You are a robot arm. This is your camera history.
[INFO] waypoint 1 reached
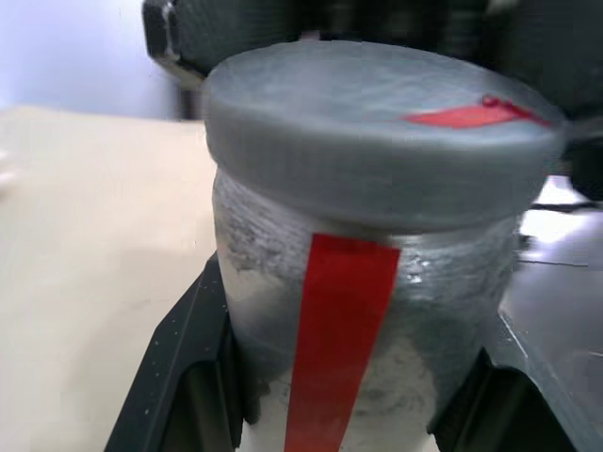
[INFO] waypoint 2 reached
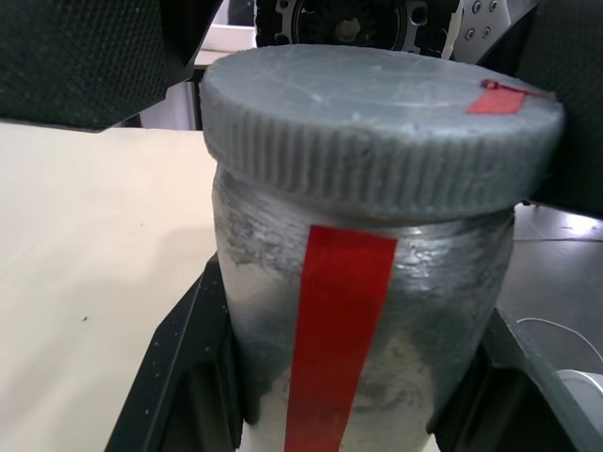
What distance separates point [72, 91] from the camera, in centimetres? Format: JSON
{"result_cm": 6.0}
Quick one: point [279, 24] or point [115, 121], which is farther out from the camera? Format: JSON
{"result": "point [279, 24]"}
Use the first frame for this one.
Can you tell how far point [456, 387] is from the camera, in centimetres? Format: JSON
{"result_cm": 6.2}
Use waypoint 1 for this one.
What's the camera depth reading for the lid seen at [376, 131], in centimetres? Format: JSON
{"result_cm": 5.1}
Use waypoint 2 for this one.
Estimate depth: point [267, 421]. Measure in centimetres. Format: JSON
{"result_cm": 6.5}
